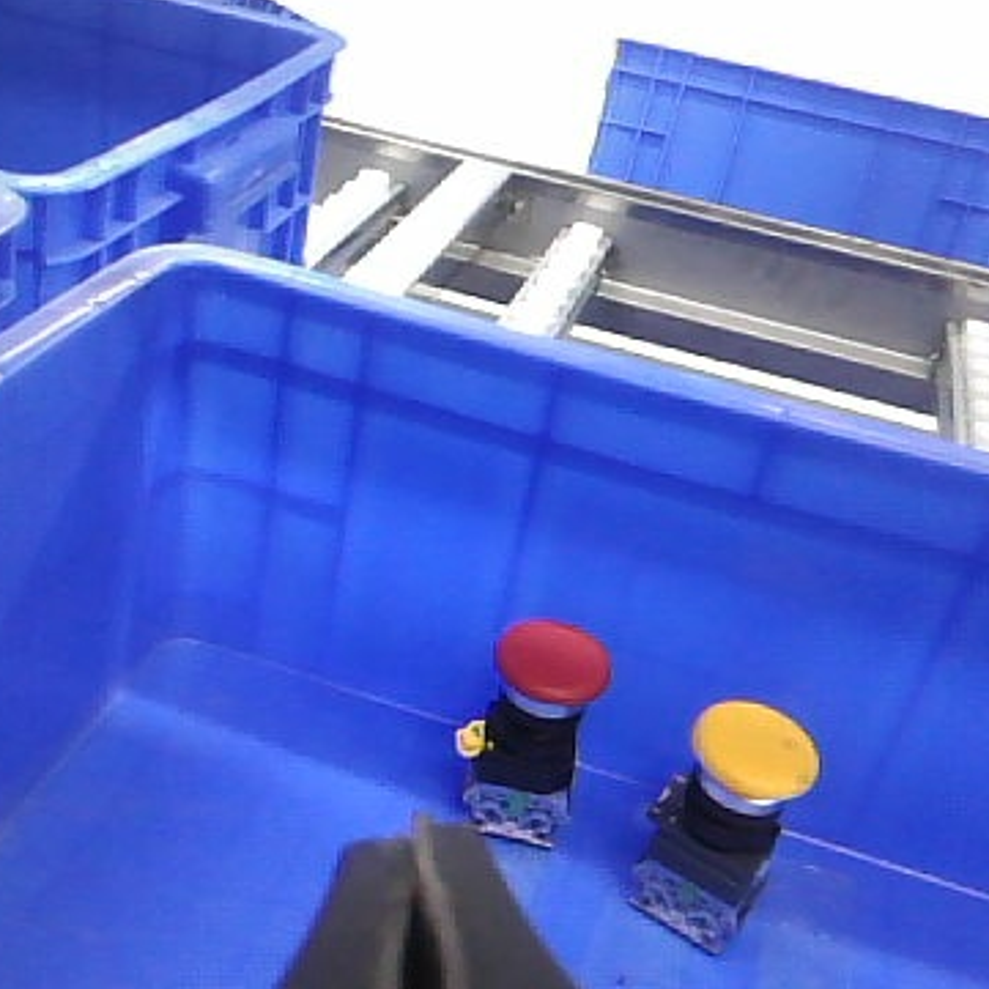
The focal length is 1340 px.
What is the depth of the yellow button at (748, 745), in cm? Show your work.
Actual size ≈ 3.7 cm
Edge pixels: (703, 716), (810, 787)
Apparent size = √((810 − 703)² + (787 − 716)²) = 128 px
Depth = focal length × actual size ÷ apparent size = 1340 × 3.7 ÷ 128 = 38.7 cm
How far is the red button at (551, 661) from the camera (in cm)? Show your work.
Actual size ≈ 3.7 cm
Edge pixels: (496, 647), (610, 676)
Apparent size = √((610 − 496)² + (676 − 647)²) = 118 px
Depth = focal length × actual size ÷ apparent size = 1340 × 3.7 ÷ 118 = 42.0 cm
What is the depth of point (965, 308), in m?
0.96
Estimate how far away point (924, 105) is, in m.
1.19
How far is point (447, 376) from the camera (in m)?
0.43
